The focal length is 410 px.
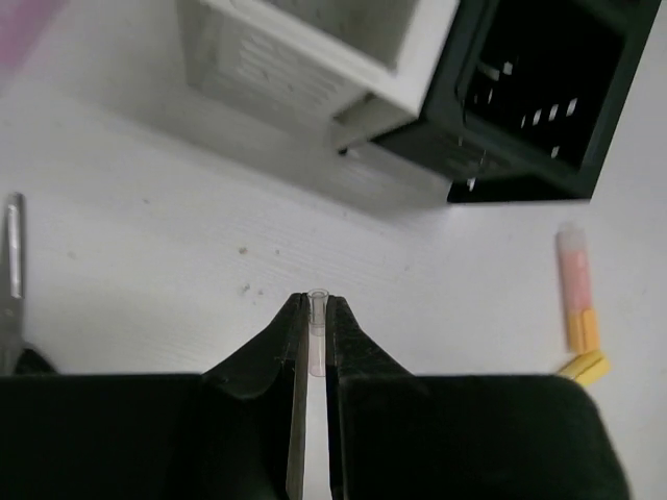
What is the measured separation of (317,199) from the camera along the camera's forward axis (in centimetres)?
30.1

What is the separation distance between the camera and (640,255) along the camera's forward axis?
16.07 inches

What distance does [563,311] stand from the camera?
0.384 m

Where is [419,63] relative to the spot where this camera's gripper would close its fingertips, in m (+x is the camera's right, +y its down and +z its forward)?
(0.042, -0.100, 0.026)

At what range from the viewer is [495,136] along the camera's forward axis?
0.627ft

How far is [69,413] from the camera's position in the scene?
0.105 ft

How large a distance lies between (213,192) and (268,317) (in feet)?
0.318

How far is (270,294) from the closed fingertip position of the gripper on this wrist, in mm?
154

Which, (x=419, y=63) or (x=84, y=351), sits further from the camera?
(x=84, y=351)

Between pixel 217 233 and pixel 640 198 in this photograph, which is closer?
pixel 217 233

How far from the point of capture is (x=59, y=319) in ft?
0.846

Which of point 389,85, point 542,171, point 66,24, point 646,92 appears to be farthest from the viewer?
point 646,92

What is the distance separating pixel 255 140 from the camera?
283mm

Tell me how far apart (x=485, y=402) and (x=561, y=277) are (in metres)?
0.399

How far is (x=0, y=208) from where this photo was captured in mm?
242

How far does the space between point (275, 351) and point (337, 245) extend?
0.727 ft

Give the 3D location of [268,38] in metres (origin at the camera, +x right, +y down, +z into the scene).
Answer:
(-0.027, -0.087, 0.161)

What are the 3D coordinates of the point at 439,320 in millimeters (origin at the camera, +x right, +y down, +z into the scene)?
(87, 54, 343)

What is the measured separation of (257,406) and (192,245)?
9.77 inches

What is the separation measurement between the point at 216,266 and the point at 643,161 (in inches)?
16.27

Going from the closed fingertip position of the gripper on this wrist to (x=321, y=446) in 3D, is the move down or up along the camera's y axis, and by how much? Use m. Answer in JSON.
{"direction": "down", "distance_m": 0.135}

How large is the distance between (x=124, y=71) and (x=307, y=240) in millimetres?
161

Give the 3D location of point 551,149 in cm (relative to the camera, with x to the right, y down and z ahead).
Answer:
(12.2, -6.1, 23.0)

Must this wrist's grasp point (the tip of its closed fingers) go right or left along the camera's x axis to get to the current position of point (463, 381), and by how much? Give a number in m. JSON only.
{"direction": "right", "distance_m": 0.016}

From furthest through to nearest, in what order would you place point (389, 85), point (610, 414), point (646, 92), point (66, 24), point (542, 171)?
1. point (610, 414)
2. point (646, 92)
3. point (66, 24)
4. point (542, 171)
5. point (389, 85)

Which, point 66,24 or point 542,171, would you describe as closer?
point 542,171

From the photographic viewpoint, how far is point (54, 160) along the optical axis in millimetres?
248
